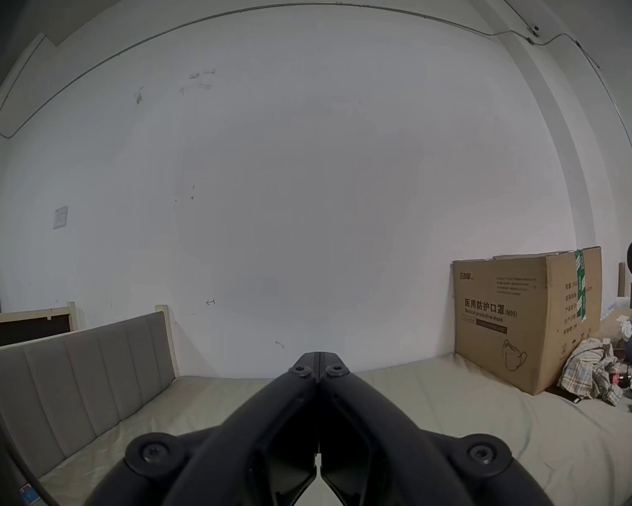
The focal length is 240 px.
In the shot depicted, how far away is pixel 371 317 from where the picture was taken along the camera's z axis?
3.210 feet

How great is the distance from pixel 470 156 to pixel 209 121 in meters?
1.30

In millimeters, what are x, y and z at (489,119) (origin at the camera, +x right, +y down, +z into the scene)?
(926, -714, 921)

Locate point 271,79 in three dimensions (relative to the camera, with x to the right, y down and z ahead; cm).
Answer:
(-23.0, -89.5, 101.0)

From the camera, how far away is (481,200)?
934mm

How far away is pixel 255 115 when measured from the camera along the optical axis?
101.6 cm

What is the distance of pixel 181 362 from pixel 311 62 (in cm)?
162.4

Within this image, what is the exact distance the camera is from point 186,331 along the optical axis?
0.95 meters

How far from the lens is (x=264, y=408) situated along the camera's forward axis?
0.07m

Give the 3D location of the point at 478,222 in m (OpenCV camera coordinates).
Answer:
(0.752, -0.140, 0.938)

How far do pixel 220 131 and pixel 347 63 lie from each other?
0.74m

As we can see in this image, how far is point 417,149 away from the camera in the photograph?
96.0 cm

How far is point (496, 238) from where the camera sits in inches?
36.48

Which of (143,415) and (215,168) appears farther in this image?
(215,168)

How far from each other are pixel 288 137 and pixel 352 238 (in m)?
0.54

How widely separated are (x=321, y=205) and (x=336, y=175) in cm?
14.5

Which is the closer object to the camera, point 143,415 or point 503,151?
point 143,415

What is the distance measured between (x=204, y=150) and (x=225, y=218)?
0.36m

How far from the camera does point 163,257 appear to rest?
0.94 metres

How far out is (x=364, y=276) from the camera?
982 mm

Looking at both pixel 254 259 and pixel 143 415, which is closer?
pixel 143 415
